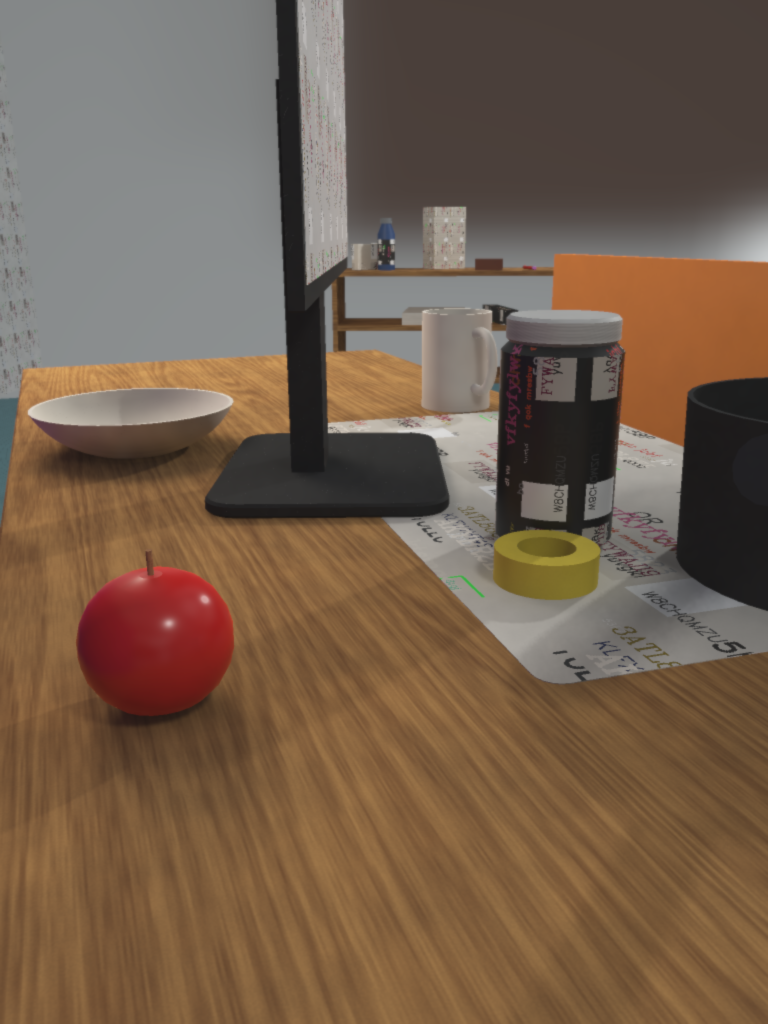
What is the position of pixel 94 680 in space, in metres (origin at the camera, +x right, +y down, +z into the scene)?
(-0.109, 0.064, 0.331)

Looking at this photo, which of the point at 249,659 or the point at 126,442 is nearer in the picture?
the point at 249,659

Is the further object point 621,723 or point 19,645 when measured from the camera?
point 19,645

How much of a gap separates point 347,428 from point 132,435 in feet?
0.743

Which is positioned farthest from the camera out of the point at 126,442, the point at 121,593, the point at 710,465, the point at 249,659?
the point at 126,442

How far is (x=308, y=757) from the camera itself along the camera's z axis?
32.2 centimetres

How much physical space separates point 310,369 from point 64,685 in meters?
0.330

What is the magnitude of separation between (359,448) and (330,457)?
3.8 centimetres

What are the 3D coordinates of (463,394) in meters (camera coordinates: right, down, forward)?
(0.084, -0.124, 0.921)

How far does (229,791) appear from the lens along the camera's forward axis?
0.993 feet

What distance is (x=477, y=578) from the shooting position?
485 millimetres

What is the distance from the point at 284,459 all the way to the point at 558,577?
310mm

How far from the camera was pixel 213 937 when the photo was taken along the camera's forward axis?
0.240m

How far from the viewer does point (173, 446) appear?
0.739m

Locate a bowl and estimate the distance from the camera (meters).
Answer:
[132,412], 0.844 meters

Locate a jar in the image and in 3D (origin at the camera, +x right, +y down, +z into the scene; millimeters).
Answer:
[559, 422], at (97, -50, 486)

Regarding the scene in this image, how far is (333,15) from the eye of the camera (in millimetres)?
648

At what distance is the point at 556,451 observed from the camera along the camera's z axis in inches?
19.34

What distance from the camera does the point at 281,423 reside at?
2.893ft
